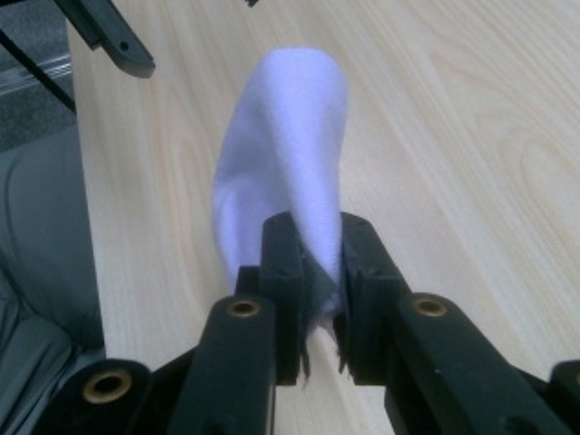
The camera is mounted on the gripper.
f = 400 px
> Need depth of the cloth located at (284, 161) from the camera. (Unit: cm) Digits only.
9.5
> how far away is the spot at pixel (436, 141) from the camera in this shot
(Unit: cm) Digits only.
23.9
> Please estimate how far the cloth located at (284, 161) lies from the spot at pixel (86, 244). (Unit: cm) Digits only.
26.0
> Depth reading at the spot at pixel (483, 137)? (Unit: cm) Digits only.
23.9
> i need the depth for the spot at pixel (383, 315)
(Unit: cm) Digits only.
7.4
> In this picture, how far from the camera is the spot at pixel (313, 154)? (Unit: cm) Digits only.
9.4
